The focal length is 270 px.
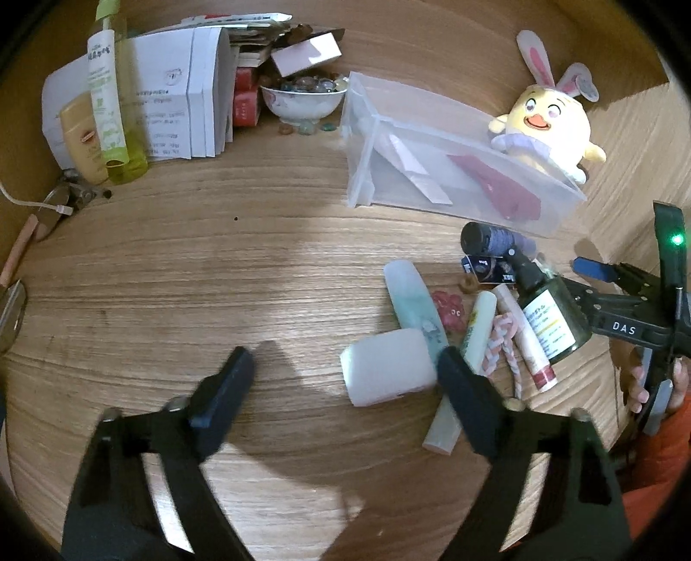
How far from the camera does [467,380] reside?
0.082 meters

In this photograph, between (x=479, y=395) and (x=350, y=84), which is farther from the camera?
(x=350, y=84)

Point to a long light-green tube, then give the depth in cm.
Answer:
(471, 341), 13.4 cm

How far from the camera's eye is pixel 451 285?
0.572 feet

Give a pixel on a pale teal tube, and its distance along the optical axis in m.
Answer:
(413, 302), 0.144 m

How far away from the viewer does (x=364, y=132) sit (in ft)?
0.523

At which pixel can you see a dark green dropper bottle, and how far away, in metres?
[549,315], 0.140 metres

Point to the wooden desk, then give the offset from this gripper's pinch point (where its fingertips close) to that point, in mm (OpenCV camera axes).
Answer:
(182, 276), offset (-99, -36, 9)

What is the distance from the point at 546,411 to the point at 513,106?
1.517 ft

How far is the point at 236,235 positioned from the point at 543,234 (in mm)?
317

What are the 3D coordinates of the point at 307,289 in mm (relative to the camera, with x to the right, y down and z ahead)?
(-22, 6, 152)

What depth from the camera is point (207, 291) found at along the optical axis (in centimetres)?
13.8

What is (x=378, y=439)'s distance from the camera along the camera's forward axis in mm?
109

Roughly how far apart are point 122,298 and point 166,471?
0.426 ft

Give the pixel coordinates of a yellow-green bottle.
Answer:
(112, 95)

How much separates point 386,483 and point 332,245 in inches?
5.71

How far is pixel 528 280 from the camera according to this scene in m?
0.164

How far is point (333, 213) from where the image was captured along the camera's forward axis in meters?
0.195

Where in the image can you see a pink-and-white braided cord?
[497,341]

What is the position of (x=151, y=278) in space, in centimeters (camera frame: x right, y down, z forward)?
(-12.2, 0.0, 13.4)

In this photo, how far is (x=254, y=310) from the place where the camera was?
138 mm

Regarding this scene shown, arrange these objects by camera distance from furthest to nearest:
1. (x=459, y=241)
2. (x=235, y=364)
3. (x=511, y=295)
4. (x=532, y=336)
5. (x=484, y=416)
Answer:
1. (x=459, y=241)
2. (x=511, y=295)
3. (x=532, y=336)
4. (x=235, y=364)
5. (x=484, y=416)

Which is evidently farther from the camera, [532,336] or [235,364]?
[532,336]
